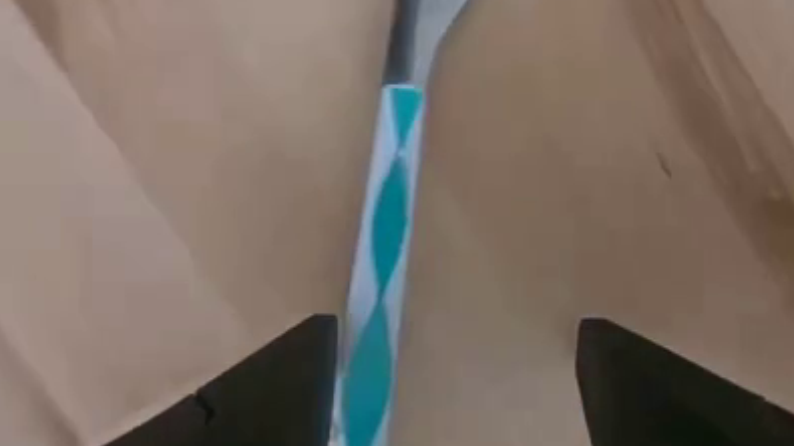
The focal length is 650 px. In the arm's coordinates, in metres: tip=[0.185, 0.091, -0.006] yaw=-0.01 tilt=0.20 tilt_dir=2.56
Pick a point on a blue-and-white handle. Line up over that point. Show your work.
Blue-and-white handle: pixel (370, 306)
Going straight down, the gripper lands at: (475, 316)
Gap right in the image ≈ -0.018 m
Gap up in the image ≈ 0.003 m
Image right, in the arm's axes = (cos(yaw), sin(yaw)) = (cos(-0.01), sin(-0.01)) = (1.000, -0.010)
Image up, in the arm's axes = (-sin(yaw), cos(yaw)) = (0.010, 1.000)
Move = gap right · image right + gap up · image up = -0.018 · (1.000, -0.010) + 0.003 · (0.010, 1.000) = (-0.018, 0.003) m
Target = tip + move = (0.185, 0.091) + (-0.018, 0.003) = (0.167, 0.094) m
Length of the move = √((-0.018)² + 0.003²) = 0.018 m
Lined up to begin with (within 0.02 m)? 0.018 < 0.02, so yes
